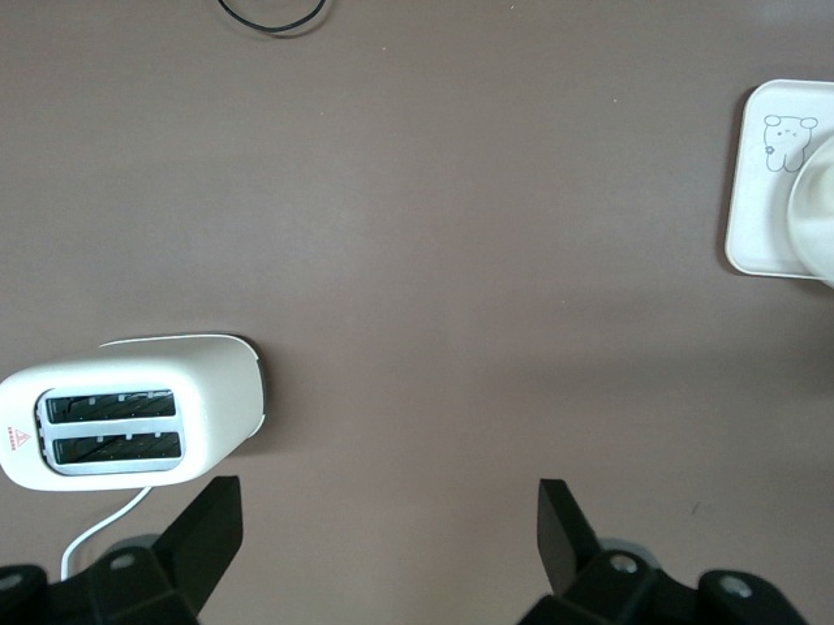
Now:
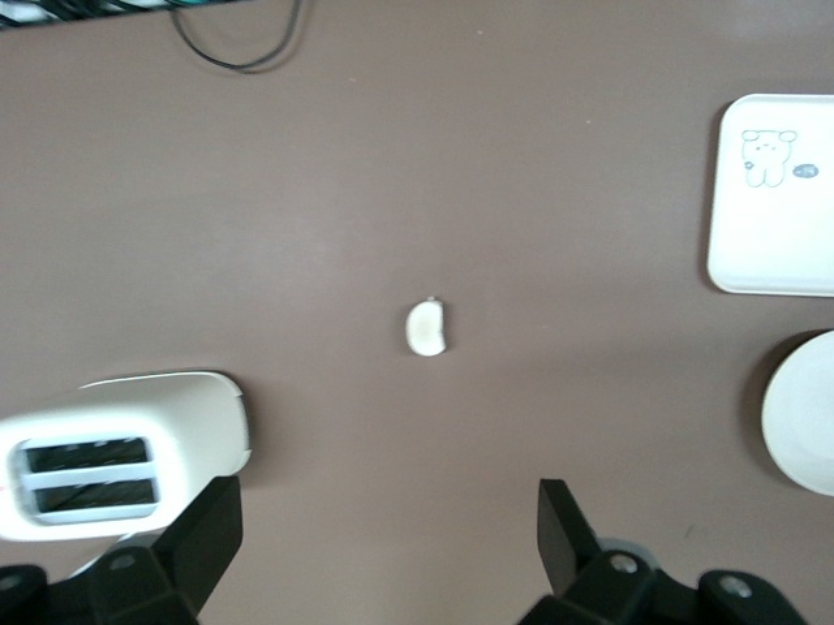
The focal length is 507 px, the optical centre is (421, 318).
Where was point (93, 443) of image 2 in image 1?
[116, 395]
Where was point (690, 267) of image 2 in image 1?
[707, 248]
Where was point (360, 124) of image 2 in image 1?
[389, 93]
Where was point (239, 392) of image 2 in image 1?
[257, 356]
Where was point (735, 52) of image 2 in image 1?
[762, 37]
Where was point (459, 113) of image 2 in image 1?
[488, 87]
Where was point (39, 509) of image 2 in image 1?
[59, 460]
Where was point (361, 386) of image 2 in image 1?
[380, 354]
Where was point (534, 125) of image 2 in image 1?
[562, 102]
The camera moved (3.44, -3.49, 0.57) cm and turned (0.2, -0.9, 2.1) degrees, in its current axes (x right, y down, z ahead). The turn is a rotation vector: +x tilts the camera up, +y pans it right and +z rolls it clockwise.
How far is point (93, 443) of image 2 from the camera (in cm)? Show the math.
Match in image 1: (116, 395)
Lens distortion: small
Corrected for the turn = (116, 395) rotated by (-0.2, 0.9, -2.1) degrees = (130, 407)
Shift in x = 130 − 93 = 37 px
Pixels from centre = 130 − 421 = -291 px
Depth = (focal length × move right − pixels from centre × move ahead) ÷ shift = (507 × 3.44 − (-291) × 0.57) ÷ 37 = (1744.08 − (-165.87)) ÷ 37 = 1909.95 ÷ 37 = 51.6 cm
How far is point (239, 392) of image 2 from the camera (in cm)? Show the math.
Match in image 1: (257, 356)
Lens distortion: small
Corrected for the turn = (257, 356) rotated by (-0.2, 0.9, -2.1) degrees = (267, 363)
Shift in y = 363 − 392 = -29 px
Pixels from centre = 363 − 318 = 45 px
Depth = (focal length × move down − pixels from centre × move ahead) ÷ shift = (507 × (-3.49) − 45 × 0.57) ÷ (-29) = (-1769.43 − 25.65) ÷ (-29) = -1795.08 ÷ (-29) = 61.9 cm
